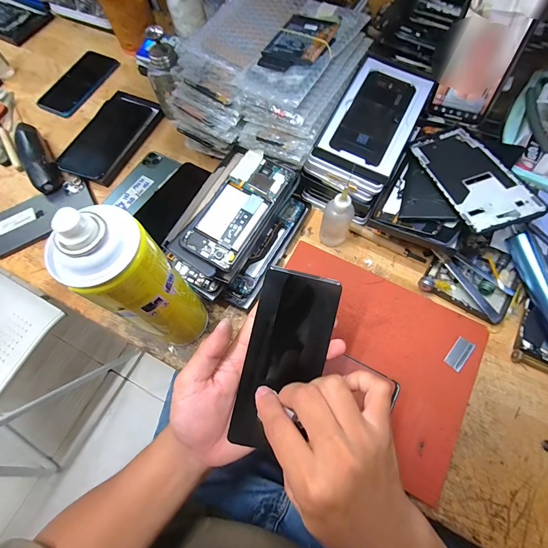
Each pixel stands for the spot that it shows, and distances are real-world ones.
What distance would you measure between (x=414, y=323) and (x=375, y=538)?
0.223 meters

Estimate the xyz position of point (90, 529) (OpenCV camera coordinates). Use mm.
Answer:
(-168, 233, 278)

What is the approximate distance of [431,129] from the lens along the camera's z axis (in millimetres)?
403

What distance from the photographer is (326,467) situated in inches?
7.85

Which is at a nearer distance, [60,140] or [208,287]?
[208,287]

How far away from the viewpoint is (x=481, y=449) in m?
0.320

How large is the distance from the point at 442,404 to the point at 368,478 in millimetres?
176

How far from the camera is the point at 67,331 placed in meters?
1.068

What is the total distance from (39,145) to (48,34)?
0.318 m

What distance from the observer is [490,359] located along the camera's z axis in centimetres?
35.3

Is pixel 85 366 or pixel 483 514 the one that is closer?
pixel 483 514

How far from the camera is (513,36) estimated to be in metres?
0.329

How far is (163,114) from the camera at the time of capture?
1.649 feet

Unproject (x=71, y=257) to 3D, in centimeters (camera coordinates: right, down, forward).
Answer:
(-12.6, -1.1, 19.0)

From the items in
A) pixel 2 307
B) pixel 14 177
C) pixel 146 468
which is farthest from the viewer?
pixel 2 307

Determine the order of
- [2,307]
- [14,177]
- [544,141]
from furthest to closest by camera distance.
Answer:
[2,307], [14,177], [544,141]

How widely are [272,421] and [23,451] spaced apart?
110.6cm

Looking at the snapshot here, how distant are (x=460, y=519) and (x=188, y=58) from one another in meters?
0.580

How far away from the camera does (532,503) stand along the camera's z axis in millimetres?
298

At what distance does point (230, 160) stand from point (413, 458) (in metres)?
0.406

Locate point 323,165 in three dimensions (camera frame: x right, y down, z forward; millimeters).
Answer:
(63, -136, 381)

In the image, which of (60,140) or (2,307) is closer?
(60,140)

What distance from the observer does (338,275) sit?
396 millimetres
